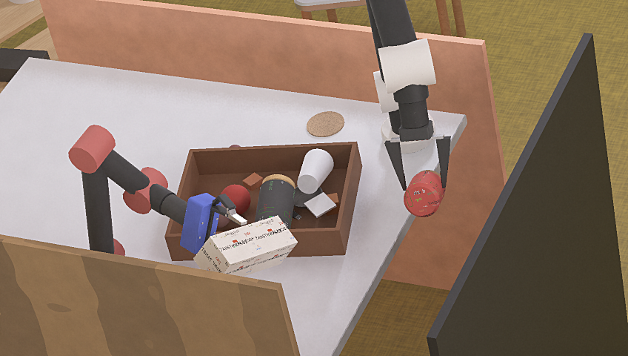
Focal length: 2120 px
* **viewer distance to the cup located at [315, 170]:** 16 ft
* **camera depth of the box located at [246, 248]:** 14 ft
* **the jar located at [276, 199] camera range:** 16 ft
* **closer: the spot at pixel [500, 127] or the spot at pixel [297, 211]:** The spot at pixel [297, 211]
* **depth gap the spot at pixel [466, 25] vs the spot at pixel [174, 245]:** 6 ft
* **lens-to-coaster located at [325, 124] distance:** 17 ft
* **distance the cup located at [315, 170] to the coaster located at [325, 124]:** 1 ft
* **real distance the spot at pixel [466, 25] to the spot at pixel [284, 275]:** 7 ft
